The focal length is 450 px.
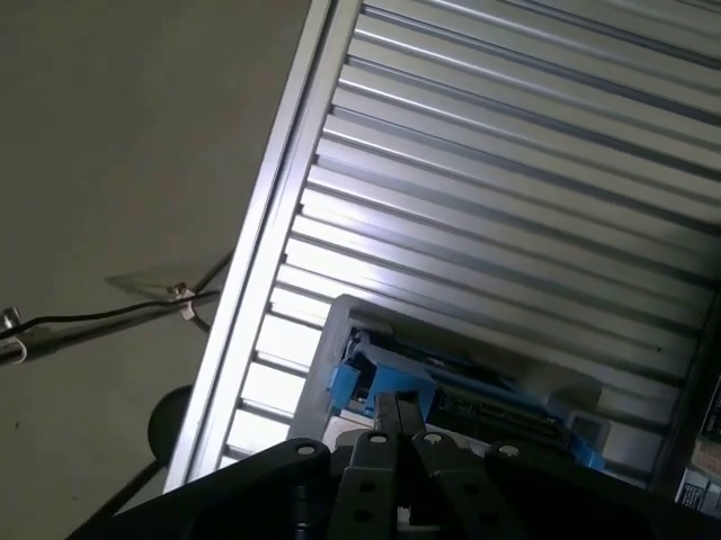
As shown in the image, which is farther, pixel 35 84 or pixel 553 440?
pixel 35 84

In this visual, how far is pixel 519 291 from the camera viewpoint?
33.9cm

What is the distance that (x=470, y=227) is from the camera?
339 mm

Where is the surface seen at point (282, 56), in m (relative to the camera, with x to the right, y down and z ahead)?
(-0.197, -0.559, 1.128)

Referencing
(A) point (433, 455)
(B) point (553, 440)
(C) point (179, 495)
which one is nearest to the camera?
(C) point (179, 495)

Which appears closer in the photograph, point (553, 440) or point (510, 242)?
point (553, 440)

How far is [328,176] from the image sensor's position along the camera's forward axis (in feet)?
1.121

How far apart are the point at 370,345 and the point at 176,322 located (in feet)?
3.448

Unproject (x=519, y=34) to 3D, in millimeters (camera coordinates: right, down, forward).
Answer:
(121, -183, 334)

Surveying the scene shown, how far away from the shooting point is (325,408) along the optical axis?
1.084 ft

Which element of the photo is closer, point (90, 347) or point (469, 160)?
point (469, 160)

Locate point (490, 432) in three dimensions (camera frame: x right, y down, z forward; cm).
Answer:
(5.6, 6.7, 19.0)

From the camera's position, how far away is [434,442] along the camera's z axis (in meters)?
0.110

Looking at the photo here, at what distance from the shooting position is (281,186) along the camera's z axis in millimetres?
342

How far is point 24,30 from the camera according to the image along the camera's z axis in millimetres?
1150

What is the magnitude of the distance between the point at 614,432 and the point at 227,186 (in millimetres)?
1026

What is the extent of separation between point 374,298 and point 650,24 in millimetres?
293

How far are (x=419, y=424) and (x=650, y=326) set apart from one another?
0.295m

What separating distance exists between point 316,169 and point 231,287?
112 mm

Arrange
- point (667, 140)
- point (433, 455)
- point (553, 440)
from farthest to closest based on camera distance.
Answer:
1. point (667, 140)
2. point (553, 440)
3. point (433, 455)

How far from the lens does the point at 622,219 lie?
1.103 ft

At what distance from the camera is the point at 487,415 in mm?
191

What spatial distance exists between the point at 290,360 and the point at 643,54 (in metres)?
0.355
